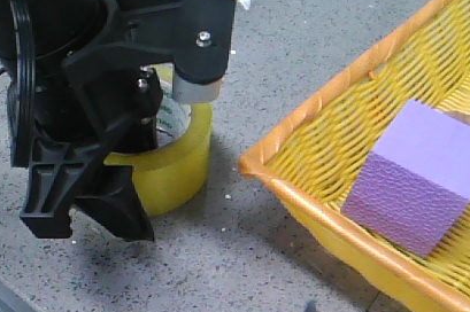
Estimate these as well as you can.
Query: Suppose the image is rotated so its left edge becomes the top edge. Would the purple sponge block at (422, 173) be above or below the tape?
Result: Below
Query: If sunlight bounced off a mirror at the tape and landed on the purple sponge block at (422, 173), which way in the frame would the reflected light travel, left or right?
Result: Right
